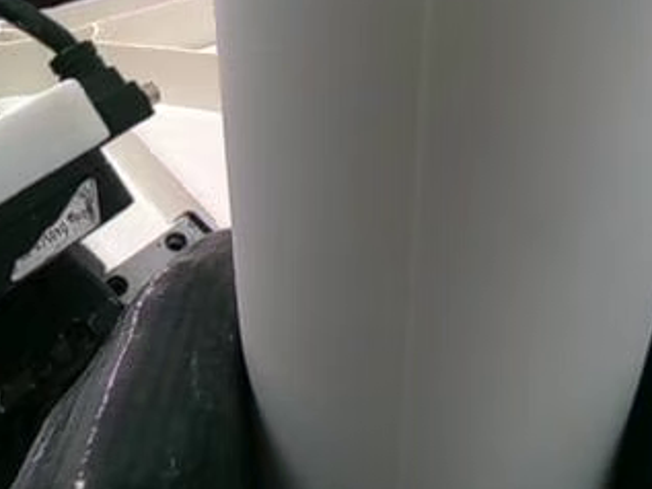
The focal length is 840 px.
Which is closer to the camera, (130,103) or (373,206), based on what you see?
(373,206)

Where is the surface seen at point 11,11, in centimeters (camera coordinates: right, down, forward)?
(-7.2, -5.4, 18.8)

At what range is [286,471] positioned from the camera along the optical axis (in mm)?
69

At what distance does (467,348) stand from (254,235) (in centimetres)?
1.7

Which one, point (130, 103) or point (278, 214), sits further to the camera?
point (130, 103)

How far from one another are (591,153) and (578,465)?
0.086 feet

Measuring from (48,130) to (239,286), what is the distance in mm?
109

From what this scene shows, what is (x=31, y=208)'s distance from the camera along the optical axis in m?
0.158

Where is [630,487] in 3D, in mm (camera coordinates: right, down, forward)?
(25, 20, 70)

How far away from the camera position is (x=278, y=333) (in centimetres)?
6.2

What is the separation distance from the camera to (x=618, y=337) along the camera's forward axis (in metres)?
0.060

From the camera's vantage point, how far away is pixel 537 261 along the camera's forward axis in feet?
0.180

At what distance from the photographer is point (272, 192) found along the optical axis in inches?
2.30

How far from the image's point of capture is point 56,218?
6.42 inches

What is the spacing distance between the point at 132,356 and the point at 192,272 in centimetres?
1.0

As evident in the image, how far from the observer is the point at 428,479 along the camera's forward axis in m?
0.063

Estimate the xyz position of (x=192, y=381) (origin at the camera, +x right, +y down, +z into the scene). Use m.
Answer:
(-0.010, 0.010, 0.064)

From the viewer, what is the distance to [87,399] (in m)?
0.064
